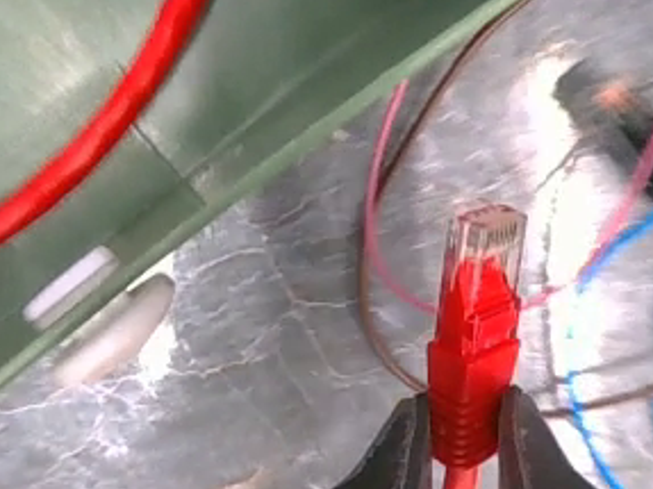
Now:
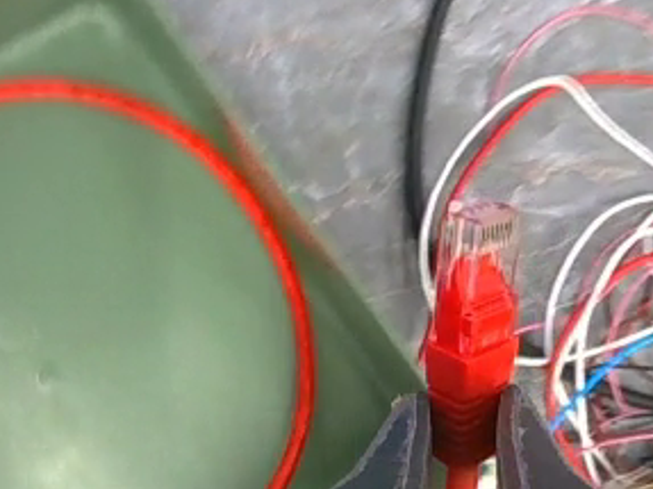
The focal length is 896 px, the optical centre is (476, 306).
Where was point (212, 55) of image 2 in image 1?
out of view
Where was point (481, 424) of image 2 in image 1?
moved
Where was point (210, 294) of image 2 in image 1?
out of view
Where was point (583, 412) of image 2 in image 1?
out of view
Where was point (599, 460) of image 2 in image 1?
out of view
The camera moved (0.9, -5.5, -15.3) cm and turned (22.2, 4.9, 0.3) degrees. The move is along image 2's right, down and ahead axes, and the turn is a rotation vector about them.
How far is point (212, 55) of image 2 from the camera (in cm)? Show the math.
Same point in image 1: out of view, so can't triangulate
Depth by eye ≈ 30.8 cm
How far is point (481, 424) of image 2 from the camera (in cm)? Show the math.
Same point in image 1: it moved, so can't triangulate
Depth by eye ≈ 14.4 cm
